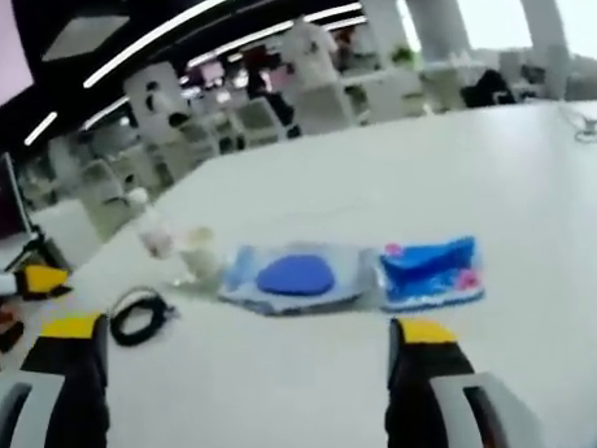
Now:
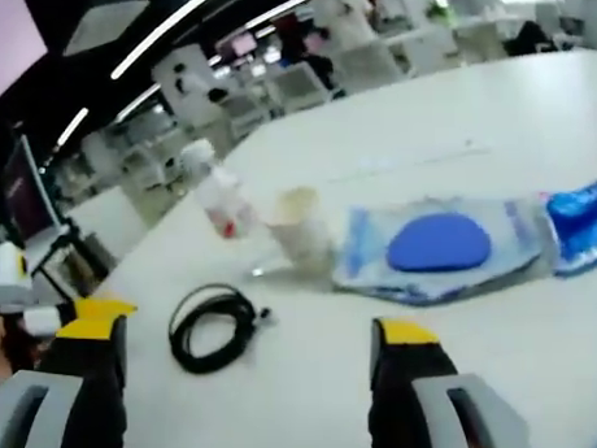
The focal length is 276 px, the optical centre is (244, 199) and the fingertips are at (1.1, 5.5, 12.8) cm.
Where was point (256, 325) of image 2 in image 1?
[165, 316]
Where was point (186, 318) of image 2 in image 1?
[123, 310]
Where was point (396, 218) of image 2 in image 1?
[272, 255]
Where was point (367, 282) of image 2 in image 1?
[240, 296]
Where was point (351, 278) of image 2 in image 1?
[229, 292]
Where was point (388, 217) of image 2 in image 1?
[268, 253]
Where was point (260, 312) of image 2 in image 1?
[169, 308]
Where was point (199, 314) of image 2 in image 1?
[131, 308]
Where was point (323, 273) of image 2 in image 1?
[215, 287]
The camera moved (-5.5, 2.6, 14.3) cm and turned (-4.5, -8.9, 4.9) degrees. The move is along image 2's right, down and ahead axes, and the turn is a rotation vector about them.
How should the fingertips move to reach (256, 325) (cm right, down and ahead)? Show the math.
Same point in image 1: (165, 316)
Lens distortion: too large to triangulate
Depth by eye ≈ 25.8 cm
Right of the camera ≈ 1.2 cm
Down from the camera ≈ 12.7 cm
From the fingertips = (right, down, depth) - fingertips = (1.2, 12.7, 25.8) - (1.1, 5.5, 12.8) = (0.1, 7.2, 13.0) cm
Between the fingers? no
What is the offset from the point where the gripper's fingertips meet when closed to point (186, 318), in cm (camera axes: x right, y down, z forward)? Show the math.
Same point in image 1: (123, 310)
Lens distortion: too large to triangulate
Depth by eye ≈ 30.5 cm
Right of the camera ≈ -7.0 cm
Down from the camera ≈ 14.4 cm
From the fingertips = (right, down, depth) - fingertips = (-7.0, 14.4, 30.5) - (1.1, 5.5, 12.8) = (-8.1, 8.9, 17.7) cm
Between the fingers? no
